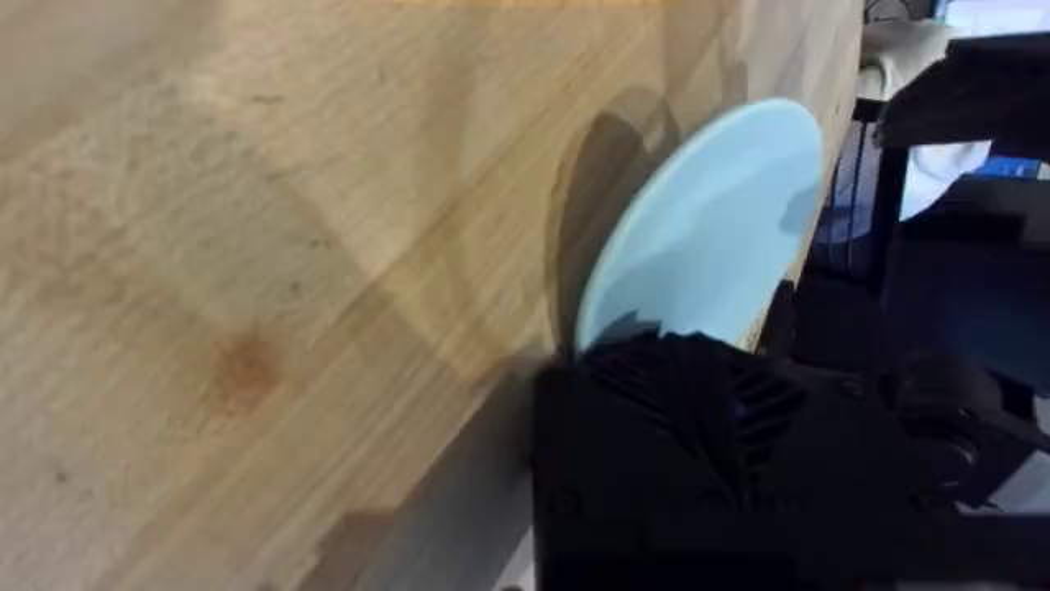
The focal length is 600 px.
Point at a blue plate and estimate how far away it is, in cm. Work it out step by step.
Pixel: (706, 240)
Opposite edges: (655, 327), (790, 100)
Apparent size = √((790 − 655)² + (327 − 100)²) = 264 px
Real size ≈ 7.8 cm
Depth = focal length × real size / apparent size = 600 × 7.8 / 264 = 17.7 cm
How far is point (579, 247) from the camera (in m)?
0.174
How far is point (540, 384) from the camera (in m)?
0.149
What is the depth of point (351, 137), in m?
0.101
